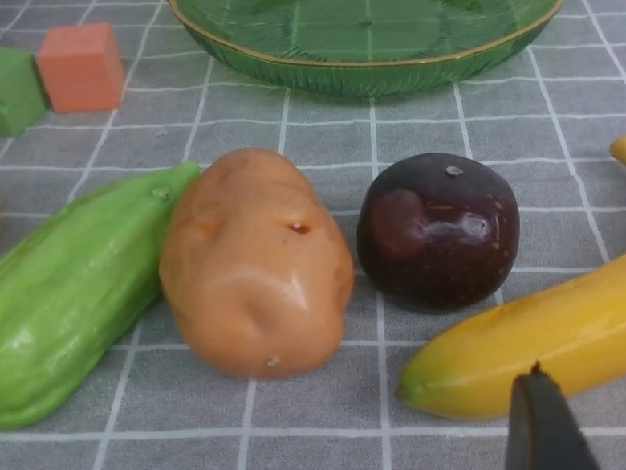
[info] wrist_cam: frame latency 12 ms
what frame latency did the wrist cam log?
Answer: 12 ms
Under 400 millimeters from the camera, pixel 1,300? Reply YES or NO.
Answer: YES
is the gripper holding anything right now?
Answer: nothing that i can see
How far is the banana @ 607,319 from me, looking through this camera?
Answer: 238 millimeters
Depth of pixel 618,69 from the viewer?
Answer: 429 millimeters
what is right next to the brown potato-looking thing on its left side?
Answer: a long green vegetable is right next to it.
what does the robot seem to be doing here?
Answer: it looks like it's set up to sort or pick up fake fruit and veggies, maybe to put them in the green glass dish.
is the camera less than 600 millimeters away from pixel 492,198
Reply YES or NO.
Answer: YES
